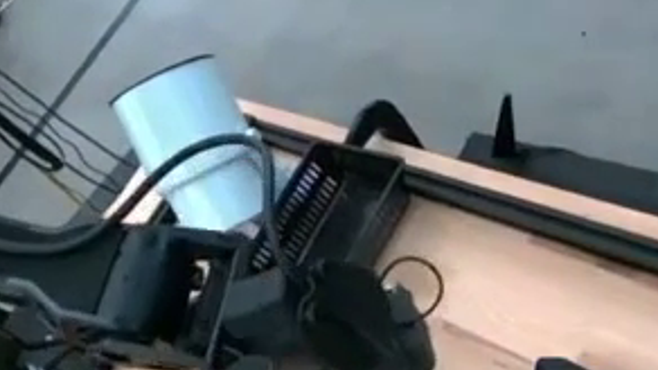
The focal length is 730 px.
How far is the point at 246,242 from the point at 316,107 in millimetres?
1768

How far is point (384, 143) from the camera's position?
2.374 feet

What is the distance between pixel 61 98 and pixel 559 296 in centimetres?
277.1

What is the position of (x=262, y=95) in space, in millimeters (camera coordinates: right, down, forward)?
(-208, -274, 2342)

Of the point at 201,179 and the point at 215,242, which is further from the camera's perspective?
the point at 201,179

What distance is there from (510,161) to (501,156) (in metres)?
0.02

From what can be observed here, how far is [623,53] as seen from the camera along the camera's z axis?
1722 millimetres

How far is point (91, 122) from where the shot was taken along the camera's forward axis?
9.163 ft

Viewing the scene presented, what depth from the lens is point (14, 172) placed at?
2.86m

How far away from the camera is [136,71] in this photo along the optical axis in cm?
282.4

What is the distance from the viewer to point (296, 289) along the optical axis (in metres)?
0.37

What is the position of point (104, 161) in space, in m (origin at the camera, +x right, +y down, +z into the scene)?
(-0.757, -0.075, 2.498)

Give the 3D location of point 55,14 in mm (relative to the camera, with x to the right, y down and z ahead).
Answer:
(-1272, -782, 3497)

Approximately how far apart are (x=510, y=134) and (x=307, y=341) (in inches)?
30.06

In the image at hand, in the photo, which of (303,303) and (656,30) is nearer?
(303,303)

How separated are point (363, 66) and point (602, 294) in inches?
66.38

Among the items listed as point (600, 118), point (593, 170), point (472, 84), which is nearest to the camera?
point (593, 170)

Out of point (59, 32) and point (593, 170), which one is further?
point (59, 32)

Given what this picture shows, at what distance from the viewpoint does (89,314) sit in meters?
0.39

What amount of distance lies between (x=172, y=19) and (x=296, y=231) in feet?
7.78

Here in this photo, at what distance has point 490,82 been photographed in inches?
74.08

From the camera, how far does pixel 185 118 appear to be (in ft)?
2.14

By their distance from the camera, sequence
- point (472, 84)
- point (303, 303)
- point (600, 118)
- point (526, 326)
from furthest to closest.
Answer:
point (472, 84), point (600, 118), point (526, 326), point (303, 303)
